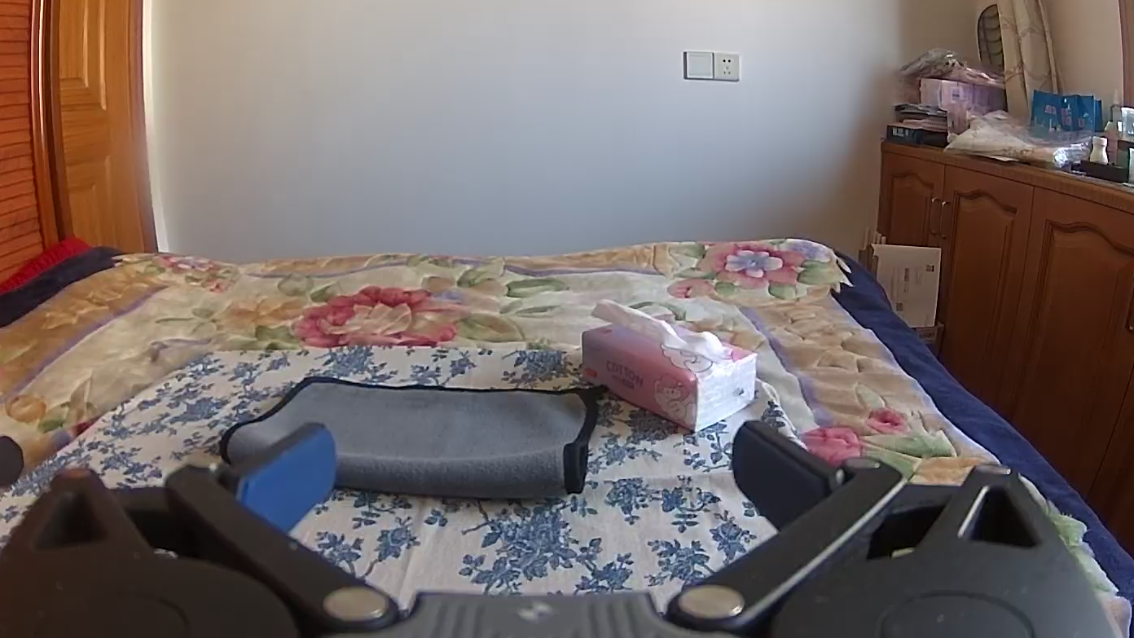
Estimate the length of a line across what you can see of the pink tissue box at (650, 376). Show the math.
Physical size ≈ 17.0 cm
Opposite edges: (583, 365), (753, 395)
Size in pixels = √((753 − 583)² + (395 − 365)²) = 173 px
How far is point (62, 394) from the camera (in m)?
0.57
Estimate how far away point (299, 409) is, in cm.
52.5
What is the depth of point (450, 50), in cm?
169.6
